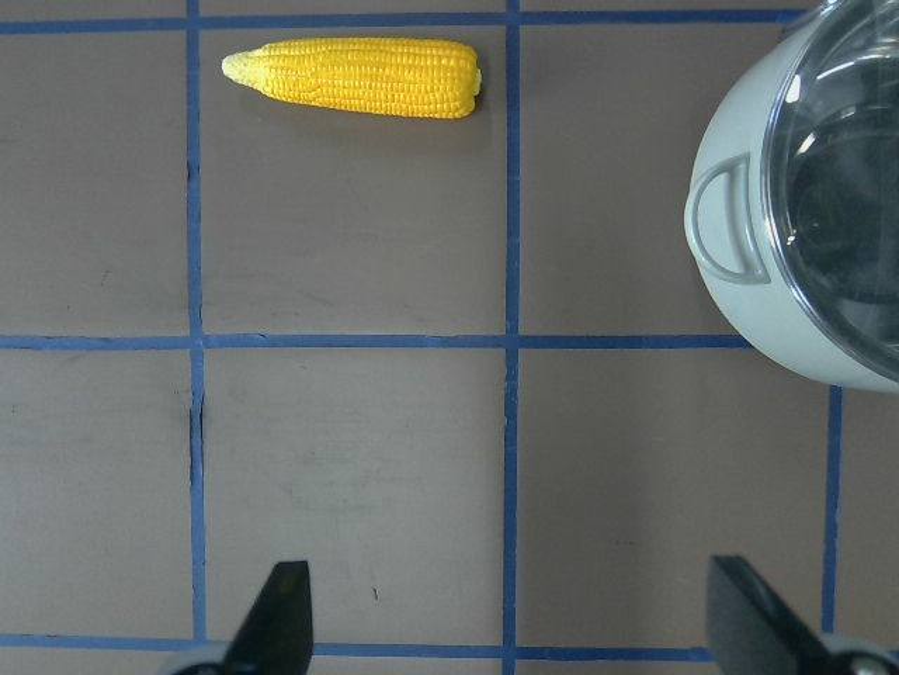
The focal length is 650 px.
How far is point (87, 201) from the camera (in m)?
0.492
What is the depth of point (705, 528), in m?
0.487
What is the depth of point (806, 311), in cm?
34.7
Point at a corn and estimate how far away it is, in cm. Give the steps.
Location: (382, 76)
Edges: (222, 66), (479, 81)
Size in pixels = √((479 - 222)² + (81 - 66)²) = 257 px
True size ≈ 18.3 cm
Distance = focal length × true size / size in pixels = 650 × 18.3 / 257 = 46.3 cm
